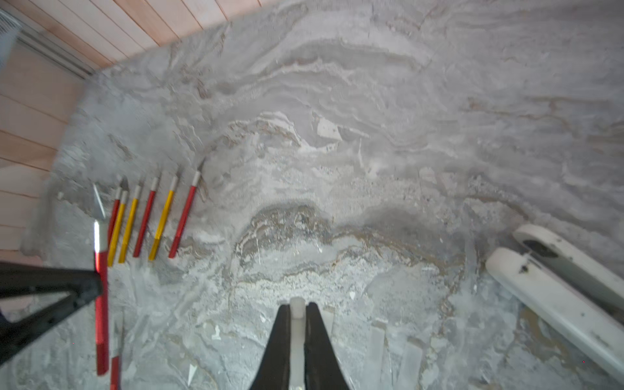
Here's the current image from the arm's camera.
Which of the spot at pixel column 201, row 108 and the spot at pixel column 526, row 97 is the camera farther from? I think the spot at pixel column 201, row 108.
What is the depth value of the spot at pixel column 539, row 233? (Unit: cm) Maybe 14.3cm.
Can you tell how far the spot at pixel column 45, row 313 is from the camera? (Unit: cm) The spot at pixel column 45, row 313 sits about 14.1cm away.
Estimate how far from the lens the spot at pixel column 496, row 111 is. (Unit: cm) Depth: 19.3cm.
